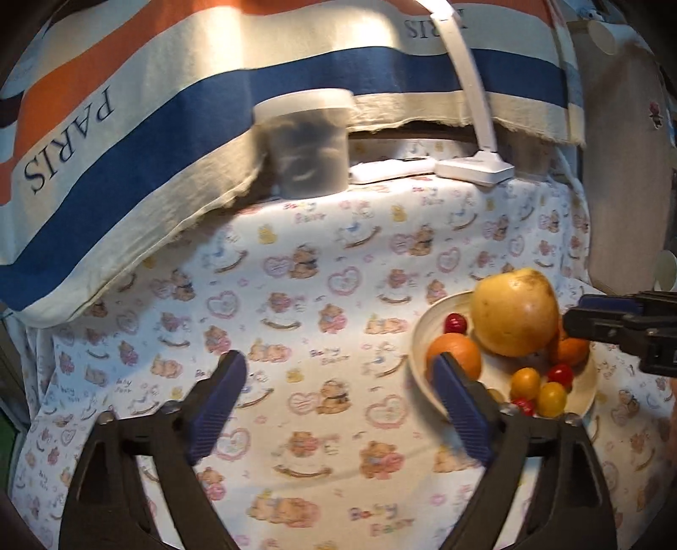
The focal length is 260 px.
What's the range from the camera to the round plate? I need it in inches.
7.6 inches

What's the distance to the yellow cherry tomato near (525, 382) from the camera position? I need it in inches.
6.0 inches

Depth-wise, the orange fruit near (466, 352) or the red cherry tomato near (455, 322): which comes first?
the orange fruit

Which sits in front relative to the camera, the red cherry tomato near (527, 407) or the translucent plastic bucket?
the red cherry tomato

